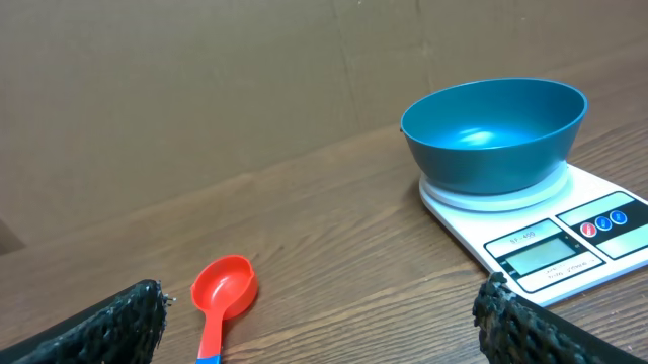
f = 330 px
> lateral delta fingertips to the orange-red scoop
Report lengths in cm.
left: 10.4 cm
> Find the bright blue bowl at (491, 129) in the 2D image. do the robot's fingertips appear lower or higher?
lower
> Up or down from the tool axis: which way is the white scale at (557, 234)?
down
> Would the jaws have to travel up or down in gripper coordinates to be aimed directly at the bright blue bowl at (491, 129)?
down
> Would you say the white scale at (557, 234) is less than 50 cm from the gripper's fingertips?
yes
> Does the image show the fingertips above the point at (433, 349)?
yes
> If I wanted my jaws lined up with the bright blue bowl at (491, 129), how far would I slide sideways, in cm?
right: 20.4 cm
